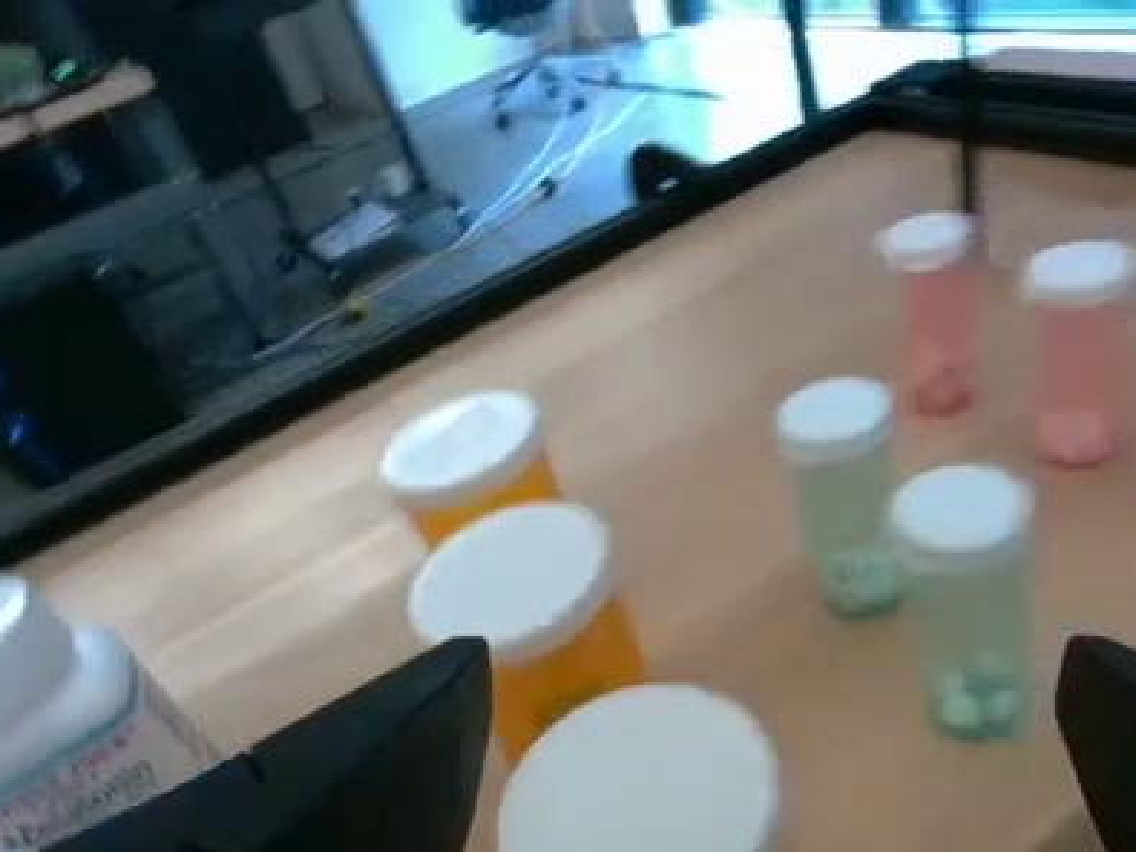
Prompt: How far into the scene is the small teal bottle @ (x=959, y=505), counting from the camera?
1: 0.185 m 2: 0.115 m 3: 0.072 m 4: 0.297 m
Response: 1: 0.185 m

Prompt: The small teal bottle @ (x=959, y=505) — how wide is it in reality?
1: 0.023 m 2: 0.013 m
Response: 1: 0.023 m

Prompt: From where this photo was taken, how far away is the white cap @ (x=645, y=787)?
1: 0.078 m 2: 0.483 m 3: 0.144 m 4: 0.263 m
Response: 3: 0.144 m

